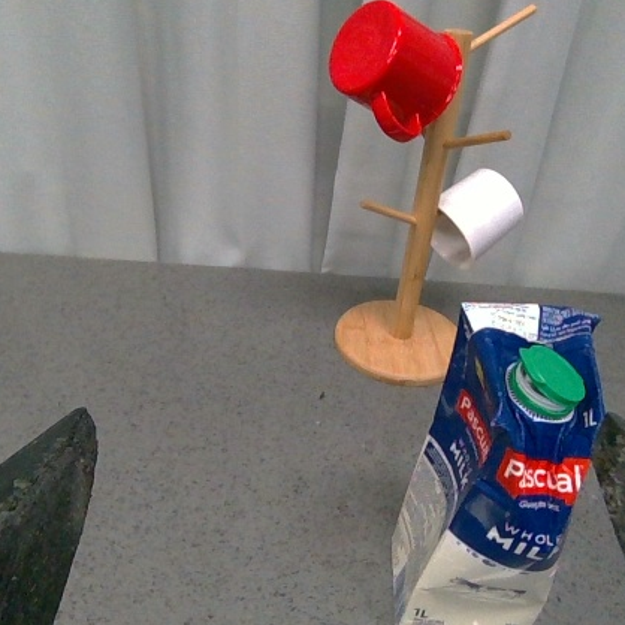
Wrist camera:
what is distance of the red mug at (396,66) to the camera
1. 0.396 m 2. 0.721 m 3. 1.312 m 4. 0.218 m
1.
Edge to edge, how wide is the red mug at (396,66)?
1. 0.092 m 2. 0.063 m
1.
